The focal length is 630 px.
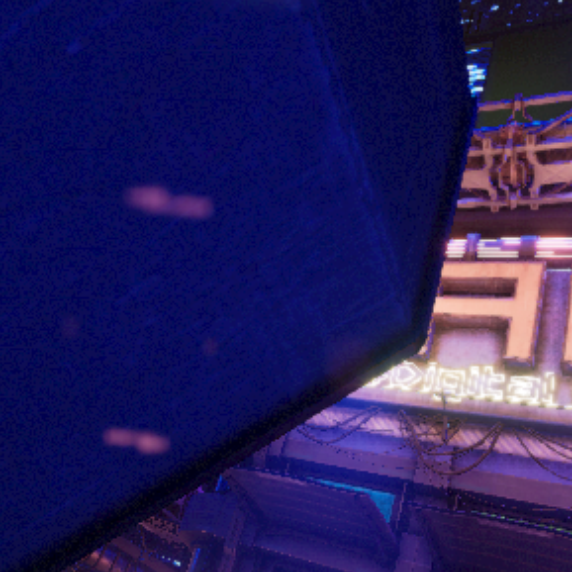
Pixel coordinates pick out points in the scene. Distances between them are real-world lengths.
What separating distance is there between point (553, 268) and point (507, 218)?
4279mm

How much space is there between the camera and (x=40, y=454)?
397 cm

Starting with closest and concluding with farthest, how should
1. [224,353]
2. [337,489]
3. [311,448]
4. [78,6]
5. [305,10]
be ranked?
[78,6] → [305,10] → [224,353] → [337,489] → [311,448]

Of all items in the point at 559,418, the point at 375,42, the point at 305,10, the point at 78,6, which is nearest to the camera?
the point at 78,6

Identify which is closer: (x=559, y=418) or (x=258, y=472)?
(x=258, y=472)

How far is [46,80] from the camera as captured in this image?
2646 millimetres

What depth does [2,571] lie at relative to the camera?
4.55 m

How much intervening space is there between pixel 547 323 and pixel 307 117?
17.9 meters

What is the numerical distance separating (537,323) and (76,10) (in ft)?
60.4

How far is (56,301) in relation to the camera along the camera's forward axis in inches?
131

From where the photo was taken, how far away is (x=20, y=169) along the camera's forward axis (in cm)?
280

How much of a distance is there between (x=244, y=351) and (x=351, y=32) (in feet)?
6.54

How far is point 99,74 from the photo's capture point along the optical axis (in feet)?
9.04

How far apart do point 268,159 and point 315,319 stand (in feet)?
4.47

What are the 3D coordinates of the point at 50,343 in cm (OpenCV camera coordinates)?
(-137, 33, 347)

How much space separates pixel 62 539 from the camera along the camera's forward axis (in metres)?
4.65

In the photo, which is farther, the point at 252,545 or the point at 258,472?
the point at 252,545

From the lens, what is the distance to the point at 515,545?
14.6 meters

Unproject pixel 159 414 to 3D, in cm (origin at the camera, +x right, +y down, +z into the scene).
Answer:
(-90, 91, 429)

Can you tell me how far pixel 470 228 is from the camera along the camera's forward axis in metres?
26.5

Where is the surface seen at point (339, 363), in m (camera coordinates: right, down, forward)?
(0.35, 0.59, 4.89)

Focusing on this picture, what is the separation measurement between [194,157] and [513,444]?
1749 cm
